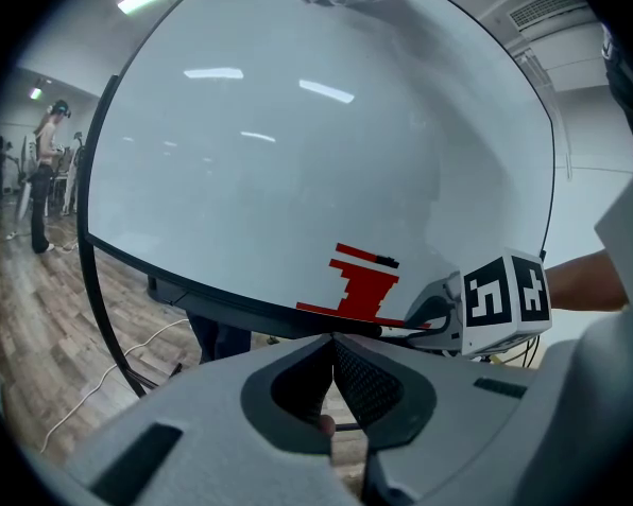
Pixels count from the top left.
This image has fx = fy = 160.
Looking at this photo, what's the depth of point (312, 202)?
roughly 180 mm
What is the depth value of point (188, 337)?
roughly 848 mm
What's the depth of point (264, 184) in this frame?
roughly 171 mm
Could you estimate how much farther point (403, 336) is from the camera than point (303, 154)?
roughly 52 mm
